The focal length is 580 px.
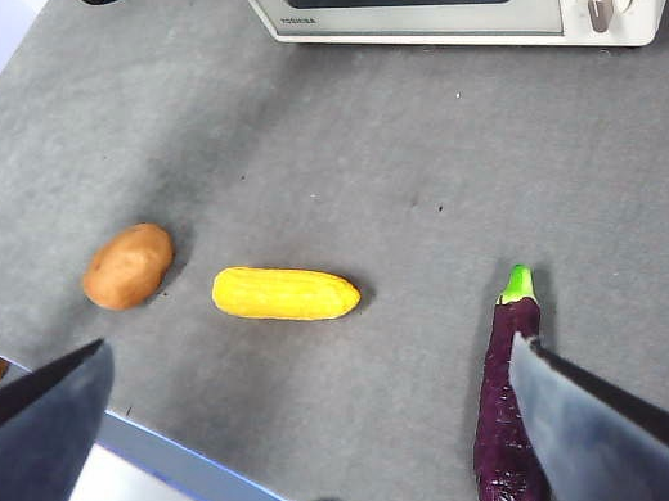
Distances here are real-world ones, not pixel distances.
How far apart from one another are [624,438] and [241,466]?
0.409 metres

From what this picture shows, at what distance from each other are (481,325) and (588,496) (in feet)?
1.086

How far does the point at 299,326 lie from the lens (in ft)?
1.609

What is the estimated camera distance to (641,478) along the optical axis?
92 millimetres

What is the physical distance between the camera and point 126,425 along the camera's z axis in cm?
52.5

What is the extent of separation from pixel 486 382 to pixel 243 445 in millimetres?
202

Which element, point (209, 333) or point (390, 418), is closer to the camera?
point (390, 418)

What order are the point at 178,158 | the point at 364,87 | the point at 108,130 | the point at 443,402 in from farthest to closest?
the point at 108,130 → the point at 178,158 → the point at 364,87 → the point at 443,402

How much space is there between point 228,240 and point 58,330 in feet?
0.693

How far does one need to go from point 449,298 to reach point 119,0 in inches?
27.00

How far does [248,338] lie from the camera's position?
1.657 ft

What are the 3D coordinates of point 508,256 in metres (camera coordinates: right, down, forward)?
(0.132, 0.004, 0.443)

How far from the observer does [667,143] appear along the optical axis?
430mm

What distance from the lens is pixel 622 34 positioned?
1.429ft

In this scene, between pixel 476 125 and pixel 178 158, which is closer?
pixel 476 125

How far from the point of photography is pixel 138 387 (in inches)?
20.96

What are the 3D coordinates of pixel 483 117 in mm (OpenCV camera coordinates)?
(128, -115, 502)

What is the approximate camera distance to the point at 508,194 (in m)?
0.464

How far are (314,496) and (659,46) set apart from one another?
0.437 meters

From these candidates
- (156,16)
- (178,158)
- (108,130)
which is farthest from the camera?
(156,16)

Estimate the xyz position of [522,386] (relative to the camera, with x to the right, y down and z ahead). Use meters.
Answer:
(0.041, 0.029, 0.128)

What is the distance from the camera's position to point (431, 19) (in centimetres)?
50.3

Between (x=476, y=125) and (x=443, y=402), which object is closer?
(x=443, y=402)
